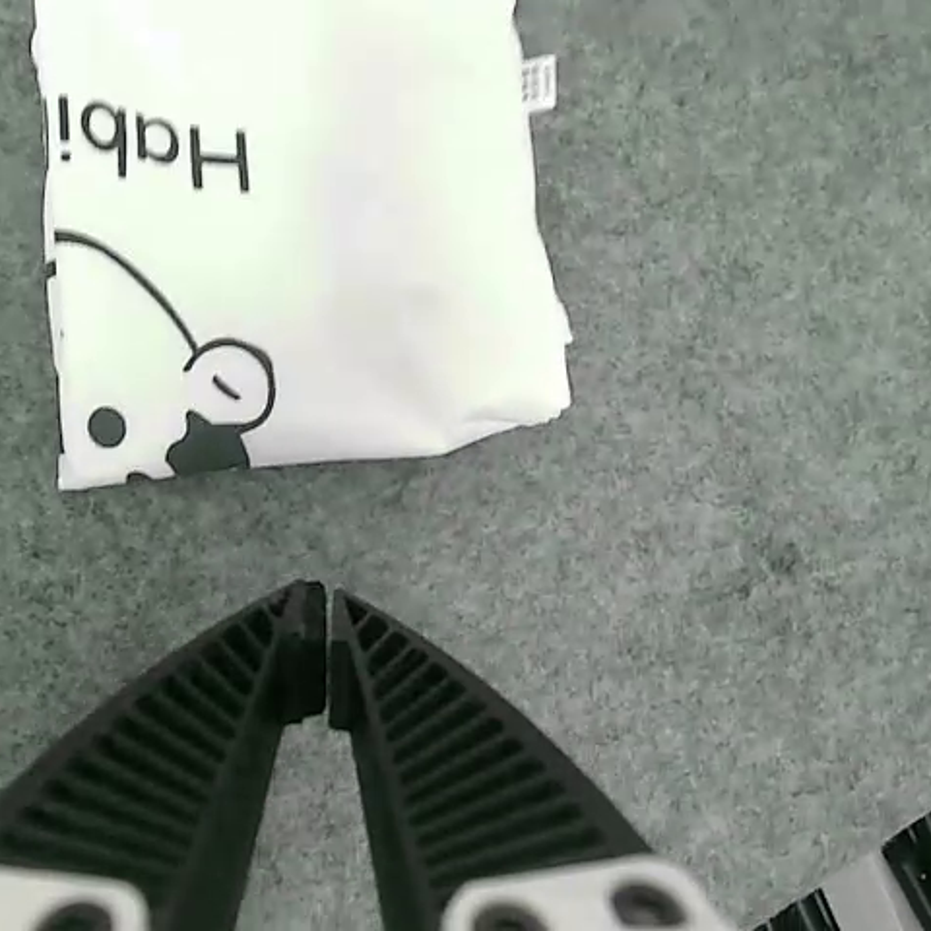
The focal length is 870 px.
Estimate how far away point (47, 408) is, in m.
0.24
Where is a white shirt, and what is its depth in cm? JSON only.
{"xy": [299, 214], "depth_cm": 25.7}
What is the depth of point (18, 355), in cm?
24.5
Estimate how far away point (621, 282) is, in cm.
29.7
